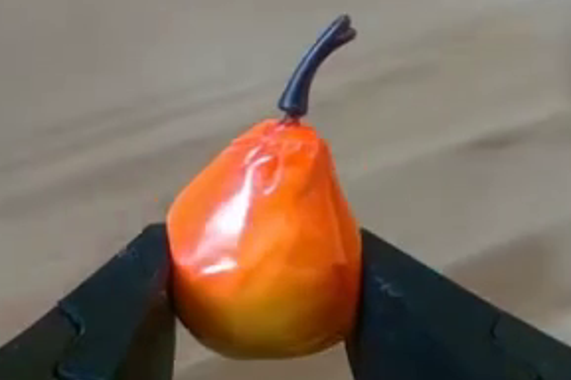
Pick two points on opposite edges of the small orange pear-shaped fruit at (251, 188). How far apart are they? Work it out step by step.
Real size ≈ 2.2 cm
Opposite edges: (183, 191), (339, 186)
Apparent size = √((339 − 183)² + (191 − 186)²) = 156 px
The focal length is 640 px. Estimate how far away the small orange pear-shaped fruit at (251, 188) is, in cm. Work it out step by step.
Distance from the camera = focal length × real size ÷ apparent size = 640 × 2.2 ÷ 156 = 9.0 cm
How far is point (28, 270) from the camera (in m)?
0.18
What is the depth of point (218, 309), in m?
0.09
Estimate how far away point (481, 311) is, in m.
0.07
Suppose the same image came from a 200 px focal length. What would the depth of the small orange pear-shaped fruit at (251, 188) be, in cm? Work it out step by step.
Distance from the camera = focal length × real size ÷ apparent size = 200 × 2.2 ÷ 156 = 2.8 cm
